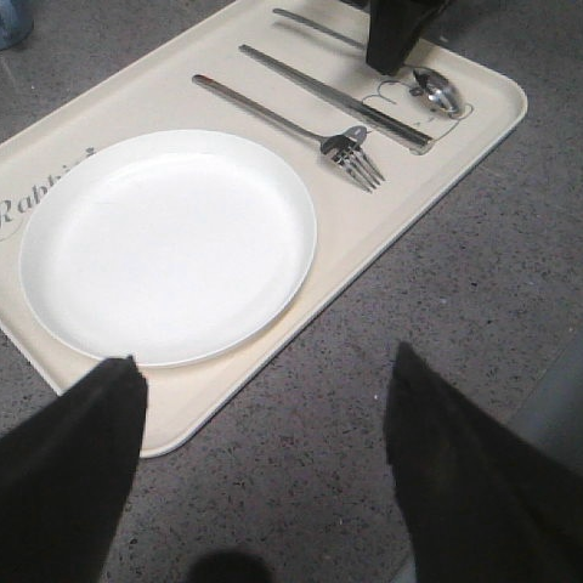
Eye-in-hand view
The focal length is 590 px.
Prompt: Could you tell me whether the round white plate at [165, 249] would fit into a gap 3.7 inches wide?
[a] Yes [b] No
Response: [b] No

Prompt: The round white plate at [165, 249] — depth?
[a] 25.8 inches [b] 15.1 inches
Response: [b] 15.1 inches

